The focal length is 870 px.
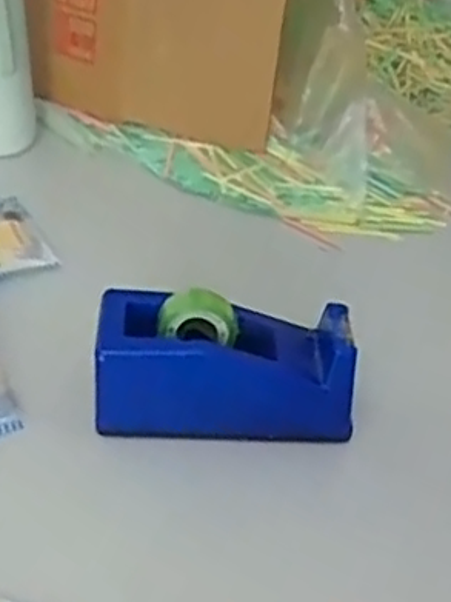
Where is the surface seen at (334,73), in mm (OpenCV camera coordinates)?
(89, -185, 707)

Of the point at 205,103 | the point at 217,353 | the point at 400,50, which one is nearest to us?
the point at 217,353

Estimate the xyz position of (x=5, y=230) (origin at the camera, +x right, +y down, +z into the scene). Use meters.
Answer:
(-0.166, -0.053, 0.649)

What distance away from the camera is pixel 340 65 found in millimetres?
706

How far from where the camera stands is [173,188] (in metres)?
0.722

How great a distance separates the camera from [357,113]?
26.83 inches

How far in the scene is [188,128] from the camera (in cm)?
76.0

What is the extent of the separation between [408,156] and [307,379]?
0.960 ft

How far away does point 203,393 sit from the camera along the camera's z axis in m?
0.486

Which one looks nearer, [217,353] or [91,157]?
[217,353]

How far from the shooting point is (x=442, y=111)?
0.833 meters

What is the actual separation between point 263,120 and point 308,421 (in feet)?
1.060

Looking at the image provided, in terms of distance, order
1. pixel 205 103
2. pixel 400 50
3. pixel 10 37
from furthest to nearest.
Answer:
pixel 400 50, pixel 205 103, pixel 10 37

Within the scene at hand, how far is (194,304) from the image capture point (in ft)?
1.590

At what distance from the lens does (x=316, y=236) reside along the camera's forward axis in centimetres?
68.5

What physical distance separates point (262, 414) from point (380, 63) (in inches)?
18.57

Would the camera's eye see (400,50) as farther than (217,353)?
Yes

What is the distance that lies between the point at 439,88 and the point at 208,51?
0.266 metres

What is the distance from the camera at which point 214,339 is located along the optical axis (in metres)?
0.484

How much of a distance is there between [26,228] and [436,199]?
0.330 meters

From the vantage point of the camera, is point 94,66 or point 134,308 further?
point 94,66

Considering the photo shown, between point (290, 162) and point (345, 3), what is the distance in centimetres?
12.8

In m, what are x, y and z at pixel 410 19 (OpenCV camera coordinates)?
(0.193, -0.294, 0.910)
